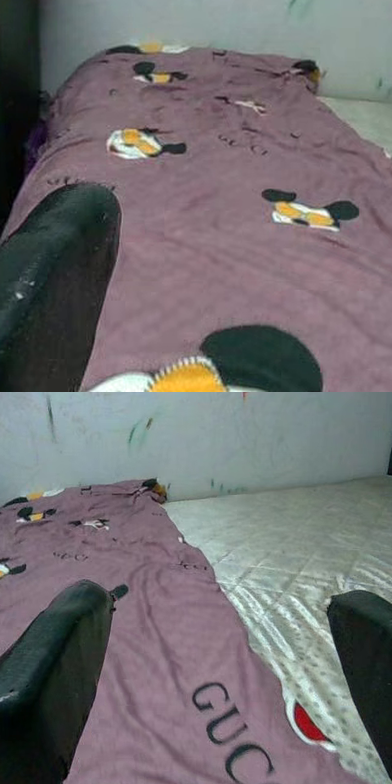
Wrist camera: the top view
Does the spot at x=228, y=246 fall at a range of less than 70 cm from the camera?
yes
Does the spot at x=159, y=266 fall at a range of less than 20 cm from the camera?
no
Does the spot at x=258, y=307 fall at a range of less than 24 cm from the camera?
no
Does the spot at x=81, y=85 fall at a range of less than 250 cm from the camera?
yes
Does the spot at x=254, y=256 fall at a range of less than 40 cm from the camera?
no
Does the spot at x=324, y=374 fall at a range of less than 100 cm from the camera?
yes
